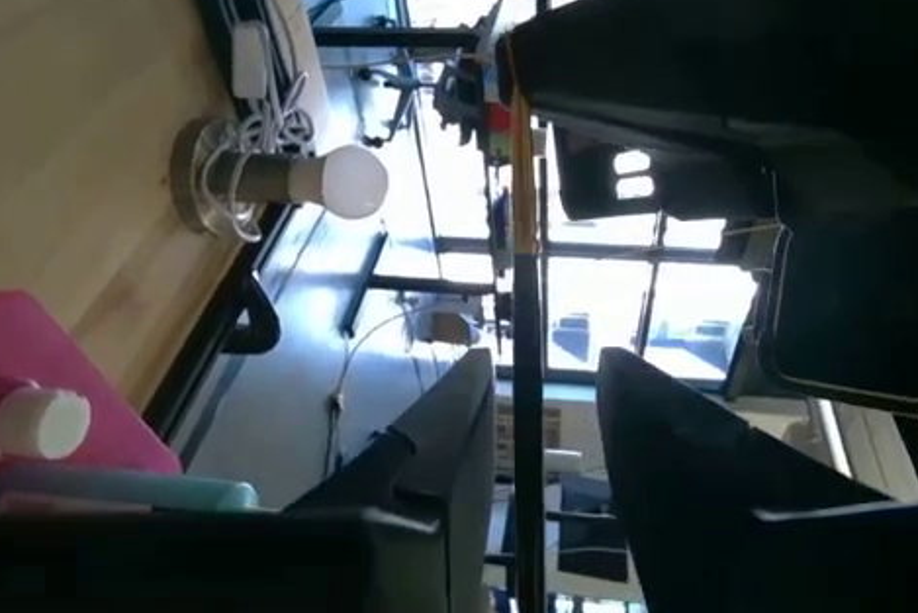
Input: Depth reading at the small teal bottle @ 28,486?
a) 18.4 centimetres b) 31.9 centimetres
Output: b
Input: Could you tell me the side and height adjustment to line the gripper up with the white cap @ 42,418?
a) right: 18.7 centimetres, up: 8.7 centimetres b) right: 18.7 centimetres, down: 8.7 centimetres c) left: 18.7 centimetres, up: 8.7 centimetres d) left: 18.7 centimetres, down: 8.7 centimetres
Output: d
Input: What's the left-right and up-down distance between where the gripper is pointing and the small teal bottle?
a) right: 25.0 centimetres, up: 16.5 centimetres b) left: 25.0 centimetres, up: 16.5 centimetres c) right: 25.0 centimetres, down: 16.5 centimetres d) left: 25.0 centimetres, down: 16.5 centimetres
Output: d
Input: Need depth of the white cap @ 42,418 from the camera.
a) 15.2 centimetres b) 38.8 centimetres c) 24.3 centimetres d) 62.0 centimetres
Output: c
